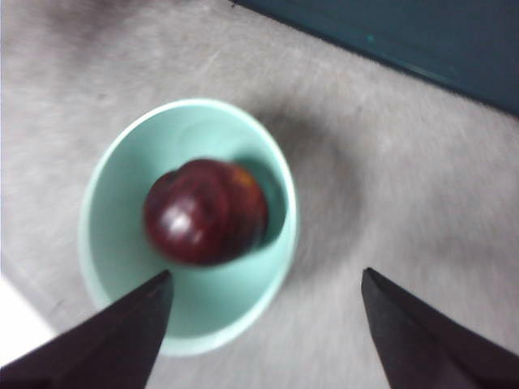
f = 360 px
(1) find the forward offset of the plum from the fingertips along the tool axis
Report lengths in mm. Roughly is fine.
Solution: 49 mm.
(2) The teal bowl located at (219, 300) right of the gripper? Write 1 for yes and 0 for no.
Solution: 0
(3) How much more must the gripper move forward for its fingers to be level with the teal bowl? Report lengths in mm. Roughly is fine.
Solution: 57 mm.
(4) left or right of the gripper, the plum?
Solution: Left.
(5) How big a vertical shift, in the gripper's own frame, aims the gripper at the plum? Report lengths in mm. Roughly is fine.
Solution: 4 mm up.
